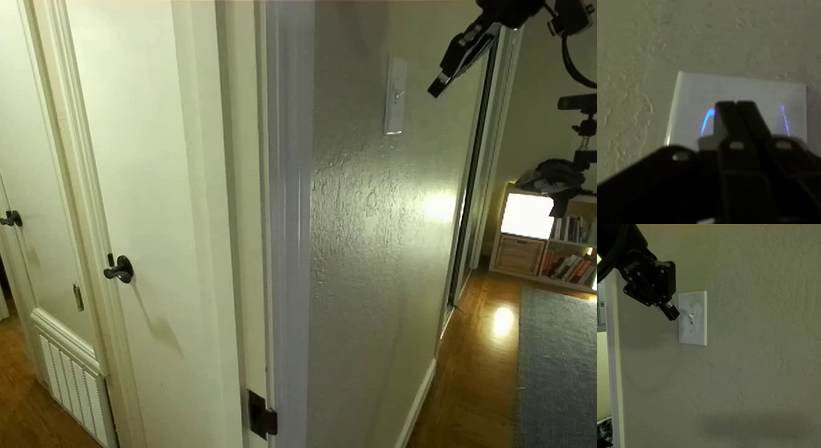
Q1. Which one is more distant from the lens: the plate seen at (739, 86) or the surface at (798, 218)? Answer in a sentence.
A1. I'd go with the plate seen at (739, 86).

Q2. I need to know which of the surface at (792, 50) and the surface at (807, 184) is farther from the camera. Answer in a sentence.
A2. The surface at (792, 50) is further away.

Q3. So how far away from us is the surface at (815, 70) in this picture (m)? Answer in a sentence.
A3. It's roughly 0.267 m from the lens.

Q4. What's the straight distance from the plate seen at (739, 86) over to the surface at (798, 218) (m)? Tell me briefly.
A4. Estimated: 0.162 m.

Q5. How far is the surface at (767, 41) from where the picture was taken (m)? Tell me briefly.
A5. Somewhere near 0.277 m.

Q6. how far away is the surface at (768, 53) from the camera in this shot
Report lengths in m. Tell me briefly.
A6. Approximately 0.272 m.

